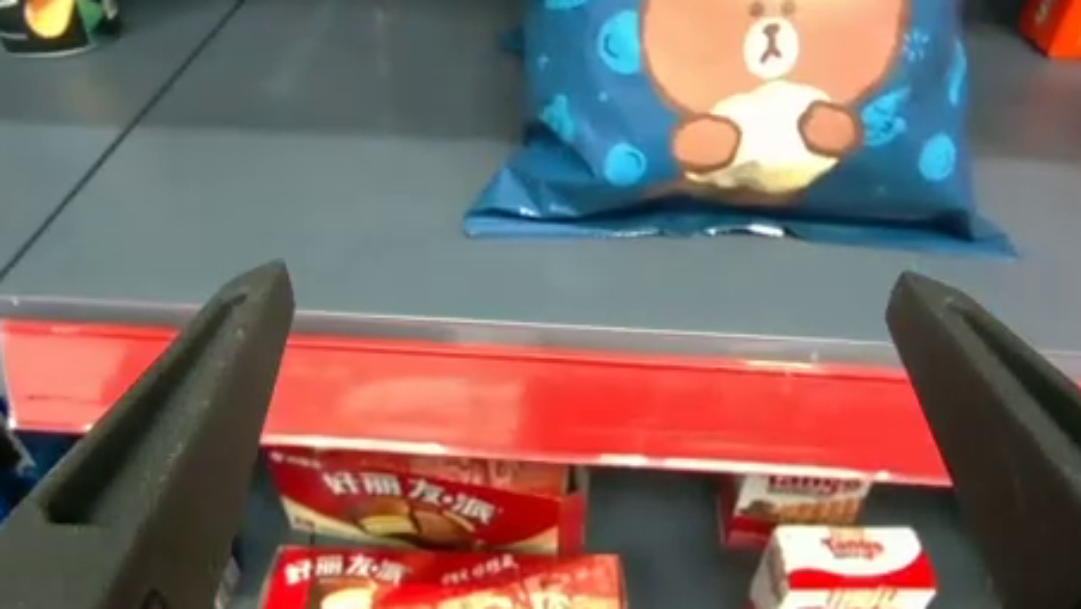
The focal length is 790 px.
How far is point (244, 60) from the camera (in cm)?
41.0
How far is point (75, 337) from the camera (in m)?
0.275
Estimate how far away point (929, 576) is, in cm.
48.7
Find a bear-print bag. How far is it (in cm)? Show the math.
Position in the image: (748, 63)
Edges: (524, 54), (965, 68)
Span in the image = √((965 - 524)² + (68 - 54)²) = 441 px
Actual span ≈ 15.4 cm
Depth = focal length × actual span / span in the image = 790 × 15.4 / 441 = 27.6 cm
